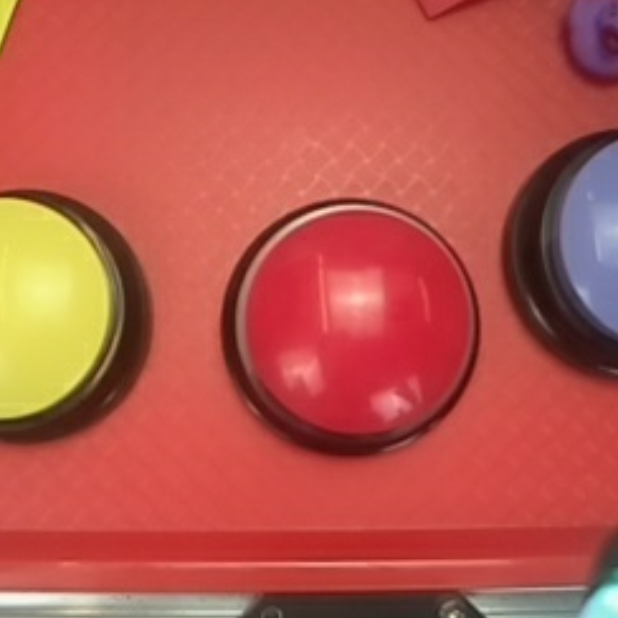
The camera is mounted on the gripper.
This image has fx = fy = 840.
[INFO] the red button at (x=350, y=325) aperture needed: 8 centimeters
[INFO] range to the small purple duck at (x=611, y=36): 29 centimeters
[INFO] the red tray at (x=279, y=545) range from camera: 29 centimeters
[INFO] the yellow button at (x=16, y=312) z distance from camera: 27 centimeters
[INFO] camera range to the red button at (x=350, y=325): 27 centimeters
